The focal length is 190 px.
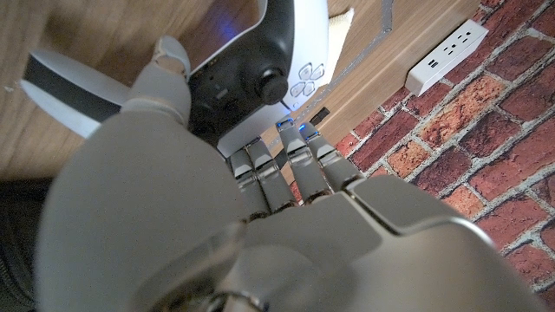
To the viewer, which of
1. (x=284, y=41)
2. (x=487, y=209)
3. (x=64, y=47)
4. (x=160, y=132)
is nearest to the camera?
(x=160, y=132)

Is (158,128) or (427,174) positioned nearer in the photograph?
(158,128)

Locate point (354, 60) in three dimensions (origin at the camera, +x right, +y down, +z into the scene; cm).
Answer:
(13.1, -14.8, 30.9)

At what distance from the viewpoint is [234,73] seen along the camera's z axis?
0.10m

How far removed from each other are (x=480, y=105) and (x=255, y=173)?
597 mm

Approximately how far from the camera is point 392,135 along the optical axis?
0.53 m

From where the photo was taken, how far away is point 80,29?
12.2 centimetres

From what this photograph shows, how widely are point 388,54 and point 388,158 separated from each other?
267mm

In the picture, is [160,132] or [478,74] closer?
[160,132]

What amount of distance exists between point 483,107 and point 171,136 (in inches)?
25.37

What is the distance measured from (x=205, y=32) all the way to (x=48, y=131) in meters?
0.14

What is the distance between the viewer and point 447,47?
0.42 m

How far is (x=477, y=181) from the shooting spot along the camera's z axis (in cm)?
42.7

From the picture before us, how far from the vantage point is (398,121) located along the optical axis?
527 millimetres

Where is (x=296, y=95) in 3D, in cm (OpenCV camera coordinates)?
(1.5, -3.7, 11.9)

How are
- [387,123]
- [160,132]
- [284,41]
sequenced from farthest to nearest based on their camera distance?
[387,123] > [284,41] > [160,132]

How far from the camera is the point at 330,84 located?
0.32m

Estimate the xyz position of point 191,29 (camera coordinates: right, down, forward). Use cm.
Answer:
(-6.5, -9.6, 15.4)

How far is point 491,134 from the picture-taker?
0.43 meters

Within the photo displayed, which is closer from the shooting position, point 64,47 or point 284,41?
point 284,41

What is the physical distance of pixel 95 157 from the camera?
0.05 meters

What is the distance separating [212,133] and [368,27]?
0.28 metres

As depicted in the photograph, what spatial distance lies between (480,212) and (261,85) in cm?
57.1
